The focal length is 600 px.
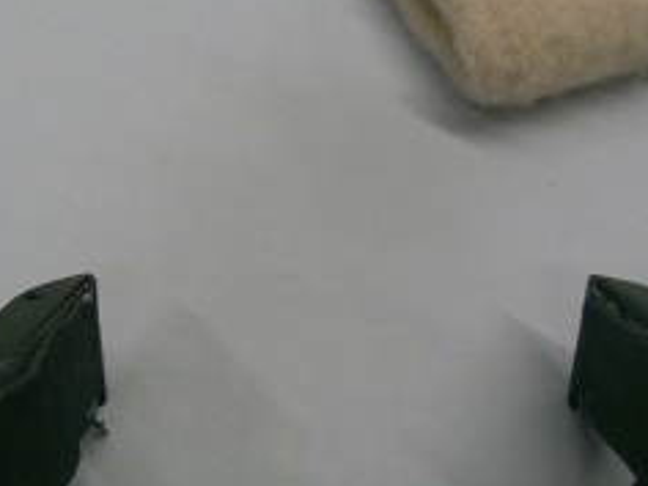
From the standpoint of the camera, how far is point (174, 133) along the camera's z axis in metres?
0.130

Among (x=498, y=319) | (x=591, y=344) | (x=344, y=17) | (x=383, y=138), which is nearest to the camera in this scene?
(x=591, y=344)

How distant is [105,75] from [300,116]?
47mm

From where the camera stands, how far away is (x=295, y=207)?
12.1 centimetres

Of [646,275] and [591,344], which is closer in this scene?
[591,344]

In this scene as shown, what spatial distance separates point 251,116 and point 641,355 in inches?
3.55

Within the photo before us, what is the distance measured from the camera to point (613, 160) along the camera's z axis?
13.1 centimetres

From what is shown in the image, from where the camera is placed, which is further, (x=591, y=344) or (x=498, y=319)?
(x=498, y=319)

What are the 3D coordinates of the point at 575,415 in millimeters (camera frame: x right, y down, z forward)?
(42, 29, 102)

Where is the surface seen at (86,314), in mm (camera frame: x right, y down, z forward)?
(-34, 10, 82)

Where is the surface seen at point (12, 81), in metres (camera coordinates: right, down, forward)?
(-0.073, -0.038, 0.137)

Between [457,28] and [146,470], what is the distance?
0.103m

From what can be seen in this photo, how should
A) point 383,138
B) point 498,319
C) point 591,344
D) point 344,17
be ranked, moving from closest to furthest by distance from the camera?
point 591,344 → point 498,319 → point 383,138 → point 344,17

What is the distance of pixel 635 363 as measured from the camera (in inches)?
3.04

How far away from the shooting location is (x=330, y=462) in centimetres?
9.5

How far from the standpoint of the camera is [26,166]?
4.88 inches

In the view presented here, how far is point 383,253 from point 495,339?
0.026 m

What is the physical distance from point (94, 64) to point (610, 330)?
12.2 centimetres

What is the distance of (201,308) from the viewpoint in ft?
0.356

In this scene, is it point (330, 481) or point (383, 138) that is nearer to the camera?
point (330, 481)

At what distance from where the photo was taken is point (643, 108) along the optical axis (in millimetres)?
139

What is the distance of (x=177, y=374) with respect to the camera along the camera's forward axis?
10.2 centimetres
